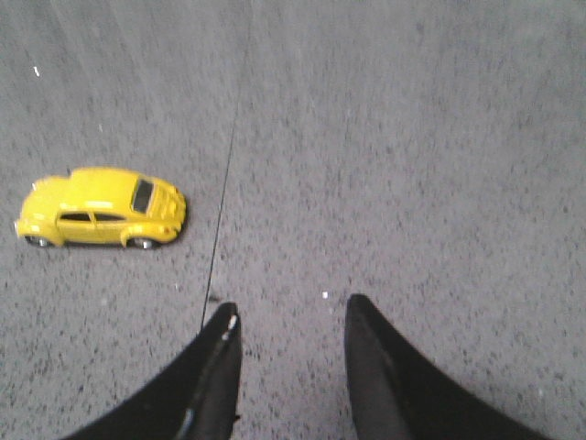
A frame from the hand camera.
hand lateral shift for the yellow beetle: left: 118 mm
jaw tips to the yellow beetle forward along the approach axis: 161 mm
